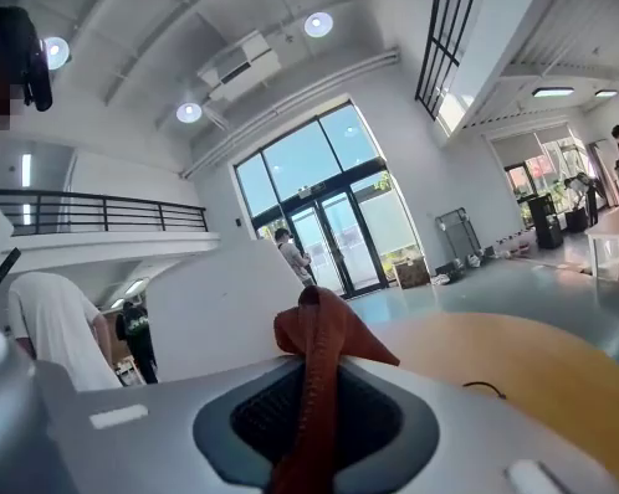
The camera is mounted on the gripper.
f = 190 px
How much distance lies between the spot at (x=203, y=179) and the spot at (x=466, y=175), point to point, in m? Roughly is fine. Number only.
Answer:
6.3
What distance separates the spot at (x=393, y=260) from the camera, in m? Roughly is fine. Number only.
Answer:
3.6
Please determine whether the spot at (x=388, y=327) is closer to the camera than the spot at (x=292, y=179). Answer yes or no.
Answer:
Yes.
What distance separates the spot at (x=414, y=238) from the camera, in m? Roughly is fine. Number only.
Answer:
3.5
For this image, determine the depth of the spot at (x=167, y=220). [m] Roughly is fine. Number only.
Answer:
3.7
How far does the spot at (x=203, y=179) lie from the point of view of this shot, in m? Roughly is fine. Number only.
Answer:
4.8
